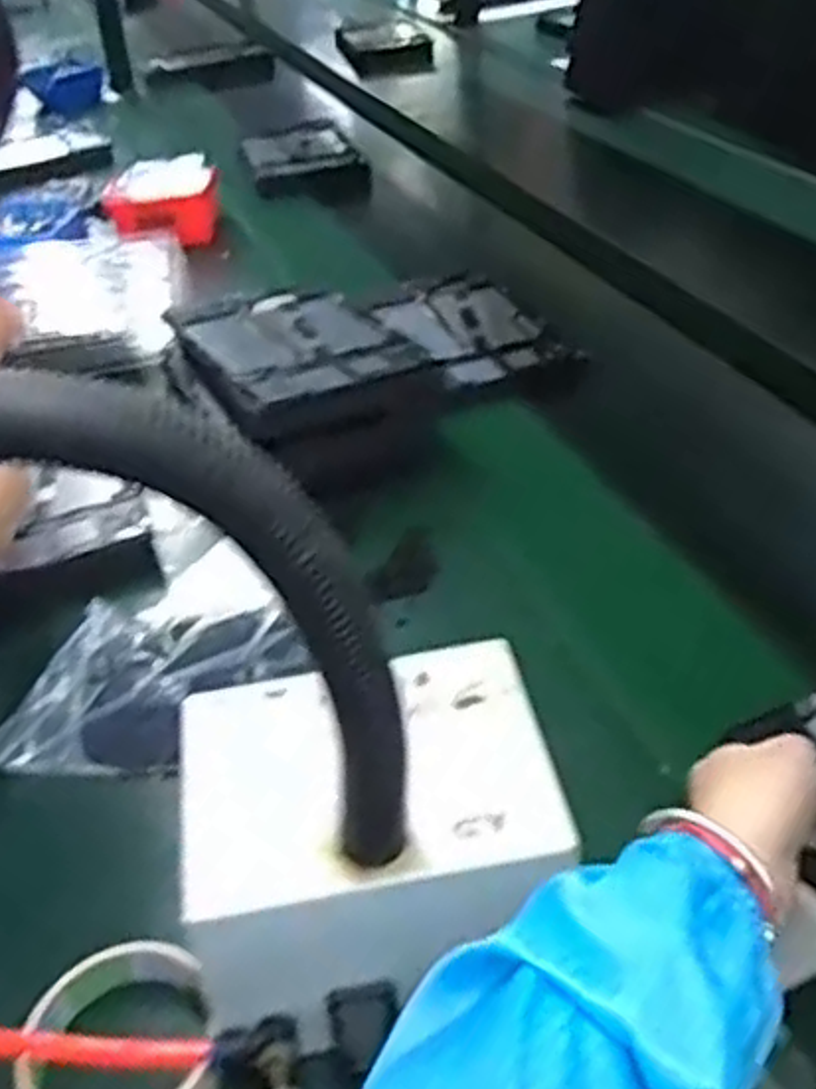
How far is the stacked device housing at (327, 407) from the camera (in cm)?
92.0
